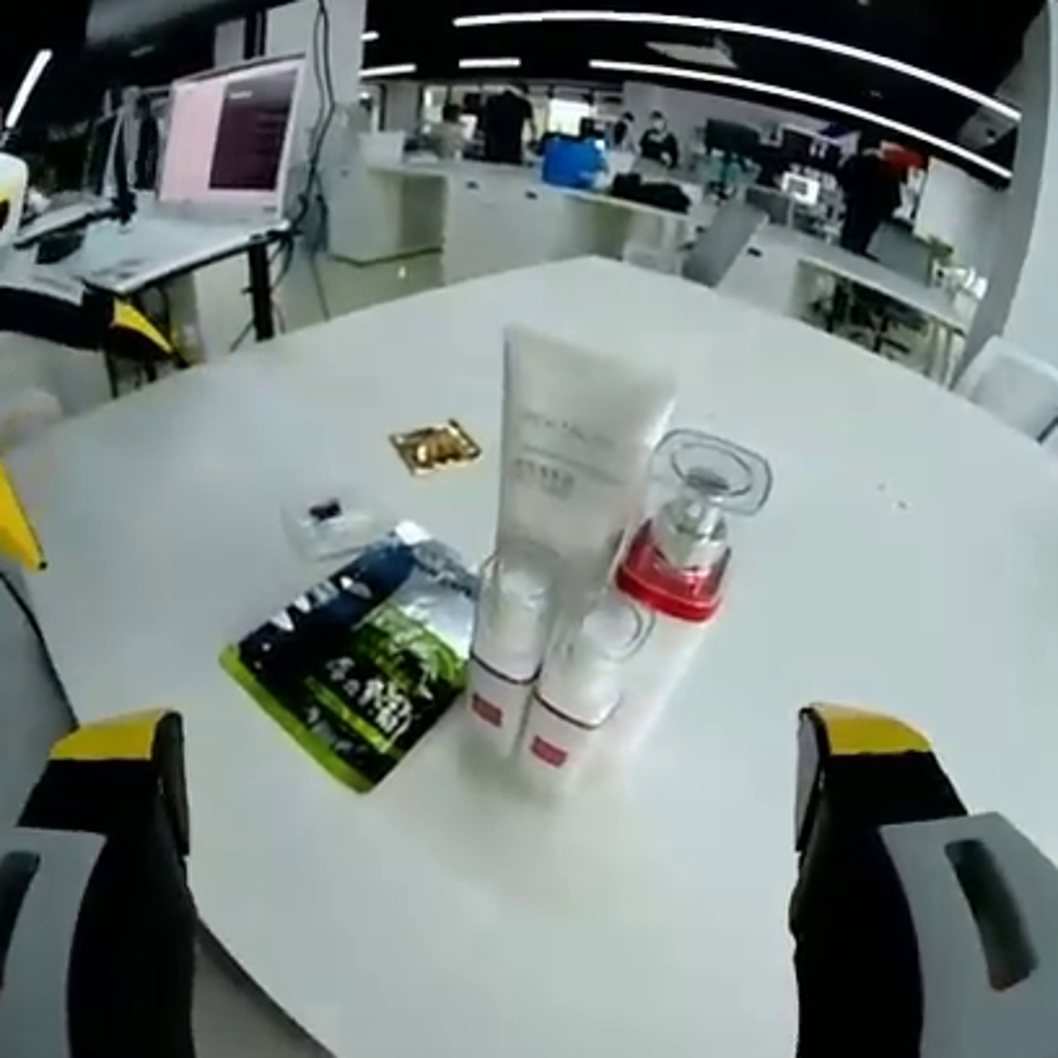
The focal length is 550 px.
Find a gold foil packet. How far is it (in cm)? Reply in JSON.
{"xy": [434, 447], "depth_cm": 46.0}
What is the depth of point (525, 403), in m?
0.184
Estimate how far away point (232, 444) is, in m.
0.445
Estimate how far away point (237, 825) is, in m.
0.193
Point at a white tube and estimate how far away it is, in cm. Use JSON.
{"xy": [589, 413], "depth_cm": 17.4}
